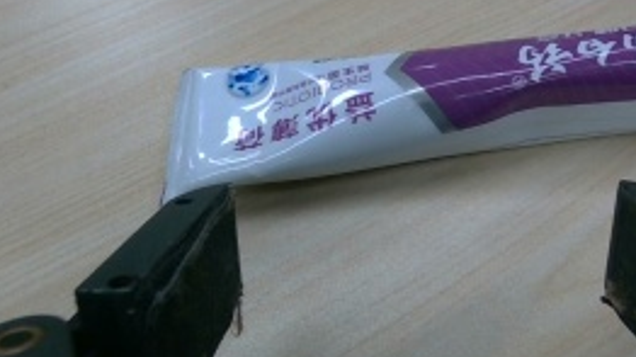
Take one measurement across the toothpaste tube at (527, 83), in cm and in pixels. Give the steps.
True size ≈ 2.8 cm
Endpoints: (521, 40), (535, 141)
Size in pixels = √((535 - 521)² + (141 - 40)²) = 102 px
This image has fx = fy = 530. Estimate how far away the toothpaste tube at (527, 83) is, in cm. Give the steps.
Distance = focal length · true size / size in pixels = 530 · 2.8 / 102 = 14.5 cm
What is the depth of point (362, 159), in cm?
14.0
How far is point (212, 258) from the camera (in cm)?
8.4
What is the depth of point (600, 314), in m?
0.130
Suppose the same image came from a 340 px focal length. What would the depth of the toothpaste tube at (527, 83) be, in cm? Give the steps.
Distance = focal length · true size / size in pixels = 340 · 2.8 / 102 = 9.3 cm
